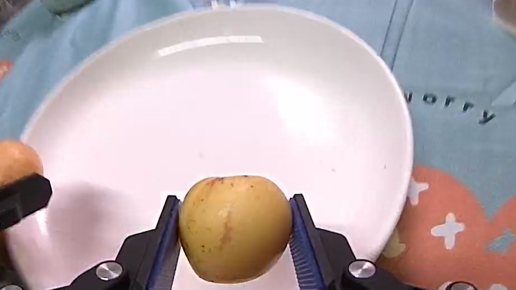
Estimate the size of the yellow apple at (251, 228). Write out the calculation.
Physical size ≈ 3.5 cm
Opposite edges: (178, 232), (291, 226)
Apparent size = √((291 − 178)² + (232 − 226)²) = 113 px
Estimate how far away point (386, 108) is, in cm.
18.0
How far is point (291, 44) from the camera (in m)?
0.248
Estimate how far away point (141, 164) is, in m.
0.223
